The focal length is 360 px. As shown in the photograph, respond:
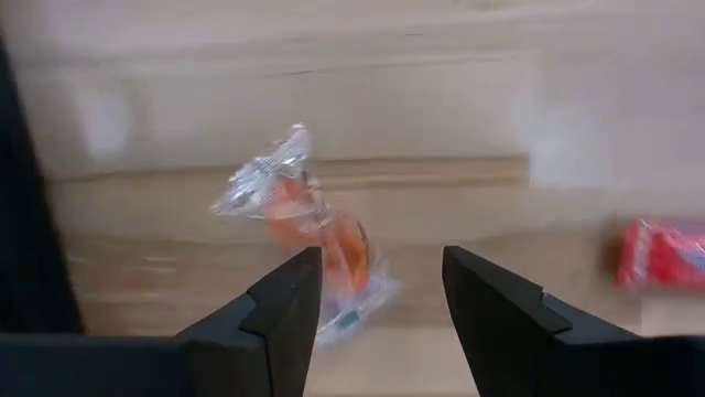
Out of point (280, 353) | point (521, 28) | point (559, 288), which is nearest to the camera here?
point (280, 353)

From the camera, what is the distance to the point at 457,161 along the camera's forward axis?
0.12 metres

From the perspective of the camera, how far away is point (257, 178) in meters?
0.13

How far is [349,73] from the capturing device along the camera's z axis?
0.12 metres

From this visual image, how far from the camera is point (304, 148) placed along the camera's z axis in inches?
4.89

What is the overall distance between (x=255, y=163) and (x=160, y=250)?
5.3 cm

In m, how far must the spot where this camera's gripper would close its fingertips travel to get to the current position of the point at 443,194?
0.04

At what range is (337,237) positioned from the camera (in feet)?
0.43

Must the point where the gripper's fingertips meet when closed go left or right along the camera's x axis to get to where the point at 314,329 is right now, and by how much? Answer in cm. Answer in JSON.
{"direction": "left", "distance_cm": 2.1}

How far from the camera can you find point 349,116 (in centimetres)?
12.0

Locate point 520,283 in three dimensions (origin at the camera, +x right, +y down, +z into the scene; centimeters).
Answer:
(3.7, 1.8, 7.9)

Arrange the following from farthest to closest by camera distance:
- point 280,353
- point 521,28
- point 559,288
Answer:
point 559,288, point 521,28, point 280,353

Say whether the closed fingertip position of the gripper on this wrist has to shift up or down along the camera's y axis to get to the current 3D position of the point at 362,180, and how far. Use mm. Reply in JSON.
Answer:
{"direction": "up", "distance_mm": 27}

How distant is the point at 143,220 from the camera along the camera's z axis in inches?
5.32

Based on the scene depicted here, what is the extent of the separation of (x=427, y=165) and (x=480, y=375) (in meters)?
0.07

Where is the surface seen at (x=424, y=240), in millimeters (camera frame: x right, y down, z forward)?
(26, 14, 132)

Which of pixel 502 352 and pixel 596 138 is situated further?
pixel 596 138

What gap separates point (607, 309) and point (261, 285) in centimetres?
13.5

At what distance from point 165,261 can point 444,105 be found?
120 millimetres

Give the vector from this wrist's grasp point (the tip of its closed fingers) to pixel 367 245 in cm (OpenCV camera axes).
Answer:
(-0.5, -0.3, 2.5)

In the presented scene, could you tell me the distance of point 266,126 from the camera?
0.402 feet

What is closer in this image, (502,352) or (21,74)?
(502,352)

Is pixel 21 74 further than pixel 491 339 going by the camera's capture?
Yes

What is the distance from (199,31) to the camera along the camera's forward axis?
0.376ft

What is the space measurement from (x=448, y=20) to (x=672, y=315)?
0.14m

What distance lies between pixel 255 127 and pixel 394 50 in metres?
0.05

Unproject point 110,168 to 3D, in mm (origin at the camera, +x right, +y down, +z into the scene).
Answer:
(-89, -12, 130)
